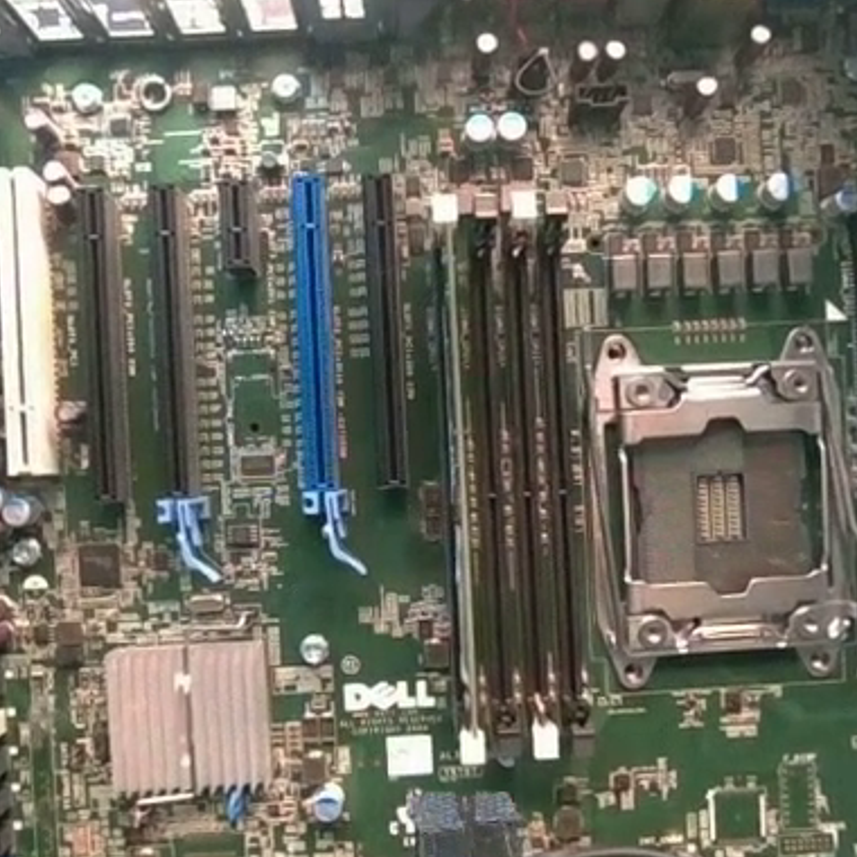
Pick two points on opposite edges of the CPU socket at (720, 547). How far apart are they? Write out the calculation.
Actual size: about 8.4 cm
Edges: (710, 363), (727, 651)
Size in pixels = sqrt((727 - 710)^2 + (651 - 363)^2) = 289 px
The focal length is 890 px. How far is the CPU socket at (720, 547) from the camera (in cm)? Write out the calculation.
Depth = focal length * actual size / size in pixels = 890 * 8.4 / 289 = 25.9 cm
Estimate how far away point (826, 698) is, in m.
0.264
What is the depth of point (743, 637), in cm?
25.8
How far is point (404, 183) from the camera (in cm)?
26.2
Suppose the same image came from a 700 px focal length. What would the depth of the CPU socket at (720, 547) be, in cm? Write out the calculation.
Depth = focal length * actual size / size in pixels = 700 * 8.4 / 289 = 20.3 cm
